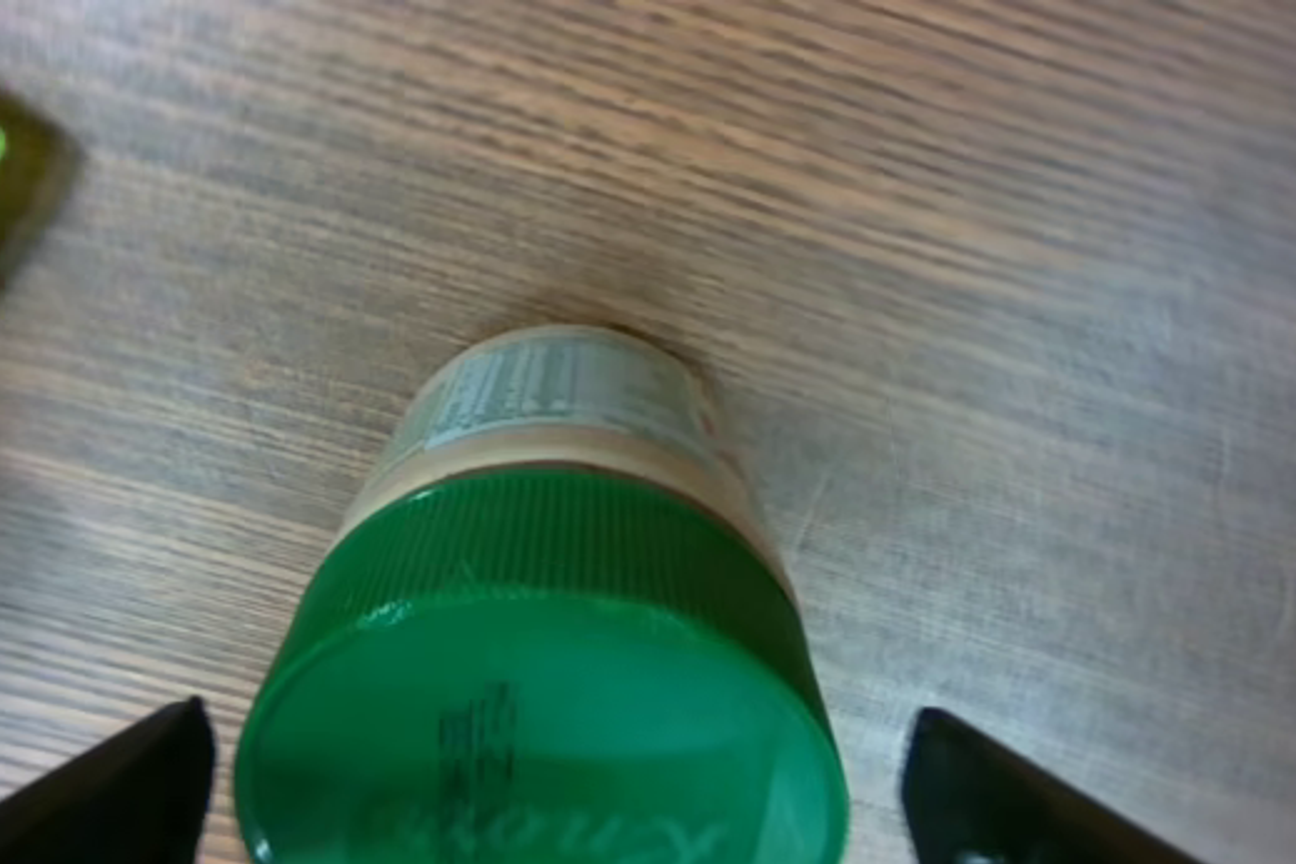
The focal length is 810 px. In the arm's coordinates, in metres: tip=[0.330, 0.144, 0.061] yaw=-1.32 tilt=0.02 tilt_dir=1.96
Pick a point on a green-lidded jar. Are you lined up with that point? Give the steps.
Green-lidded jar: at (545, 623)
Going straight down, the gripper lands at: (555, 744)
Offset right in the picture ≈ -0.001 m
Offset up in the picture ≈ 0.025 m
Picture right, in the arm's axes = (cos(yaw), sin(yaw)) = (cos(-1.32), sin(-1.32)) = (0.248, -0.969)
Picture up, in the arm's axes = (-sin(yaw), cos(yaw)) = (0.969, 0.248)
Move = offset right * picture right + offset up * picture up = -0.001 * (0.248, -0.969) + 0.025 * (0.969, 0.248) = (0.024, 0.007) m
Goal = tip + move = (0.330, 0.144) + (0.024, 0.007) = (0.354, 0.151) m
Distance to move = sqrt(0.024^2 + 0.007^2) = 0.025 m
Lined up (within 0.02 m)? 0.025 >= 0.02, so no
